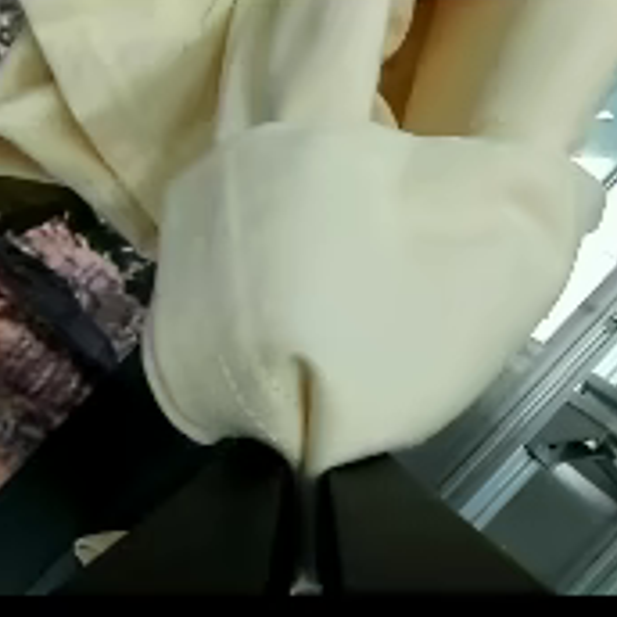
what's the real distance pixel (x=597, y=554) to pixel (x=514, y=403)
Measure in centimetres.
around 11 centimetres

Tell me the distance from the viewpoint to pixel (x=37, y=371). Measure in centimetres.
around 32 centimetres

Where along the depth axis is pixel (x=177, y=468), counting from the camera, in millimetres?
around 355 millimetres

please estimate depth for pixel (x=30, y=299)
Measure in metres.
around 0.31 metres

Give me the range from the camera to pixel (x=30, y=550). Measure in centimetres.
around 35 centimetres

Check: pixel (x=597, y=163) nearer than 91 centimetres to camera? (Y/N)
Y

